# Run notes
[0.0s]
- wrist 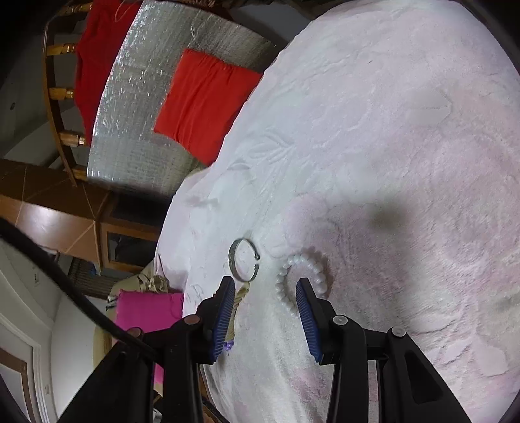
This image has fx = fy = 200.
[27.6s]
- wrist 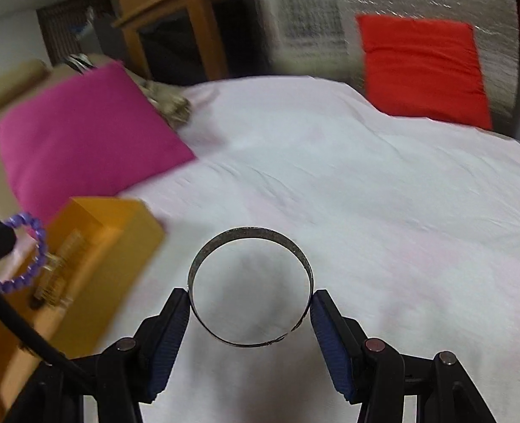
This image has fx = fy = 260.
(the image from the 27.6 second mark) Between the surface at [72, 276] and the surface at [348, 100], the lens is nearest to the surface at [72, 276].
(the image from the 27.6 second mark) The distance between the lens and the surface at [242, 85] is 24.2 inches.
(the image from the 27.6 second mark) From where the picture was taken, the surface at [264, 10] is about 30.2 inches away.
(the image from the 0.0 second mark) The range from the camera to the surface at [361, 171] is 6.1 inches.
